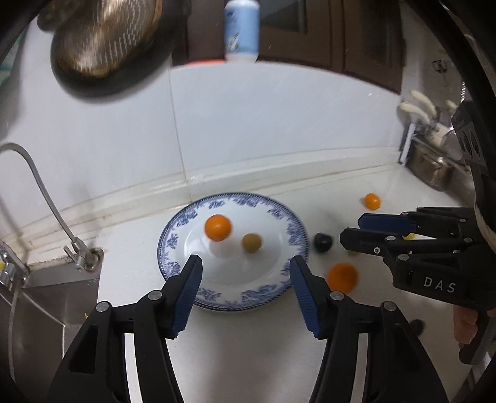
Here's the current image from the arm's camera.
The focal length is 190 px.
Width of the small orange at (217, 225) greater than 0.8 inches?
Yes.

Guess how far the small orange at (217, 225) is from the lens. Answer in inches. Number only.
9.8

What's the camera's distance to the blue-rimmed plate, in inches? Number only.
9.0

